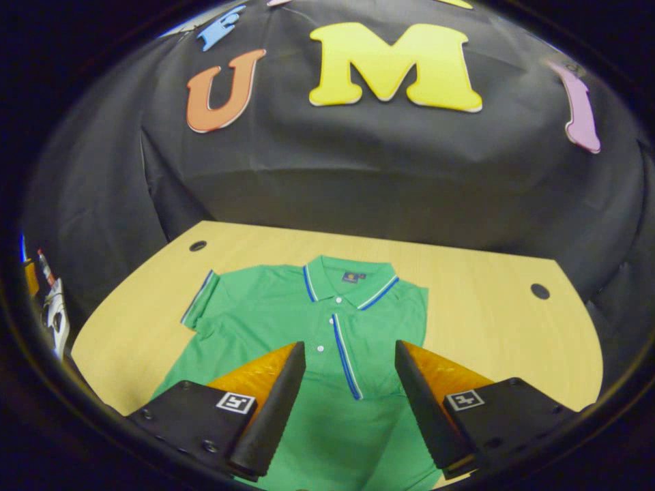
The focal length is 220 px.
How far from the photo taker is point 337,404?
18.6 cm

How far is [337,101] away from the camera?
1.207 feet

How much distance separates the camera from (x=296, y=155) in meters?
0.458

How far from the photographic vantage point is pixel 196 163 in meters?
0.530

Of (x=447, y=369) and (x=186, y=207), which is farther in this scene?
(x=186, y=207)

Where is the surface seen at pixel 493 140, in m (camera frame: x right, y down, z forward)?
(0.327, -0.249, 0.295)

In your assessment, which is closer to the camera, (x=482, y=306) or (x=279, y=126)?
(x=482, y=306)

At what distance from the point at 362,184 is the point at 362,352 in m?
0.371

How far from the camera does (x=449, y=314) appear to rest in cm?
30.1

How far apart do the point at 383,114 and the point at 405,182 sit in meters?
0.171

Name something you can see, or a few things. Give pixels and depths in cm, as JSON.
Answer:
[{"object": "light wooden table", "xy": [495, 320], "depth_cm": 26.8}, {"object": "green polo shirt", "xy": [290, 327], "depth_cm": 30.0}]

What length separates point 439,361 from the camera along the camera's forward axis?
98 millimetres

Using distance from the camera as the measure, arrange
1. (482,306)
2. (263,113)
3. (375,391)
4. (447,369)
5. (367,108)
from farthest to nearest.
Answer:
(263,113)
(367,108)
(482,306)
(375,391)
(447,369)

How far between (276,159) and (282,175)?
0.049 metres

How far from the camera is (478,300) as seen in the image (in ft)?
1.042

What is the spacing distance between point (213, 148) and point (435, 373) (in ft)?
2.216

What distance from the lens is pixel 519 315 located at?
26.2cm

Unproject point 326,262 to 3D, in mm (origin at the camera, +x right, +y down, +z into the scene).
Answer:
(-2, 40, 445)
